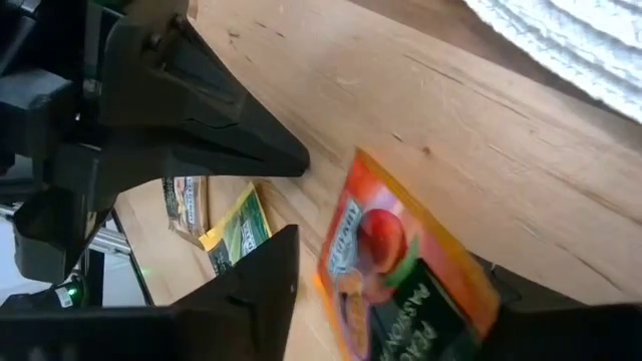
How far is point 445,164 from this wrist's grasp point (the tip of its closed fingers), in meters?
0.041

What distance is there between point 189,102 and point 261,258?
0.065 meters

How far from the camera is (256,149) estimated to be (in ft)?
0.398

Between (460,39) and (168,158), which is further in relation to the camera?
(168,158)

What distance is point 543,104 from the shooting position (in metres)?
0.067

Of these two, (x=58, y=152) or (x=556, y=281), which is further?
(x=58, y=152)

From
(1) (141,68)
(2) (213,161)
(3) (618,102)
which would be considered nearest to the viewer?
(3) (618,102)

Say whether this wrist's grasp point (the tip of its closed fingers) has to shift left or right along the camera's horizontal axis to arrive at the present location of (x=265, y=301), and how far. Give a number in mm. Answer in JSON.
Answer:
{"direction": "left", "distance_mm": 23}

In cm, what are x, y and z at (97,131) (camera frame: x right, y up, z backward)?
(-7.8, 1.7, -10.9)

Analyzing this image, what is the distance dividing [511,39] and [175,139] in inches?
4.25

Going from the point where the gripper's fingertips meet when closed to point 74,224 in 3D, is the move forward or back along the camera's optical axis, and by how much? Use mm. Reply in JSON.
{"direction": "forward", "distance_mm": 22}

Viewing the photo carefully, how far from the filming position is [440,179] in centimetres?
8.3

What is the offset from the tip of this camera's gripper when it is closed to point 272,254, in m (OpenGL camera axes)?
(-0.024, 0.000, 0.029)

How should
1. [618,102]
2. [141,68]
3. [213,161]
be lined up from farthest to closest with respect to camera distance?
1. [213,161]
2. [141,68]
3. [618,102]

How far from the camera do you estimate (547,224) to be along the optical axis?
6.9cm

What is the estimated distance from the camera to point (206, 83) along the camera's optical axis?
0.121 m

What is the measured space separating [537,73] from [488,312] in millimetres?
50

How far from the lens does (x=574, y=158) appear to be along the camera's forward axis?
6.4 centimetres

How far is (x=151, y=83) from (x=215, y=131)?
0.082ft

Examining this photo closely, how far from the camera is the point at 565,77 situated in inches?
2.48

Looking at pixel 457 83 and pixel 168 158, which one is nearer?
pixel 457 83

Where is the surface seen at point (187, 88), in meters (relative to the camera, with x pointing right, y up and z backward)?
(-0.048, 0.031, -0.110)

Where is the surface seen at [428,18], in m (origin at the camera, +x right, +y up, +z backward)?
(0.026, 0.041, -0.081)

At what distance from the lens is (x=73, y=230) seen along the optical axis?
0.132 meters

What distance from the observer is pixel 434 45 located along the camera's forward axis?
80 millimetres

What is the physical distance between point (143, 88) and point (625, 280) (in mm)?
134

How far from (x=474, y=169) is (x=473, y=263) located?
0.022 metres
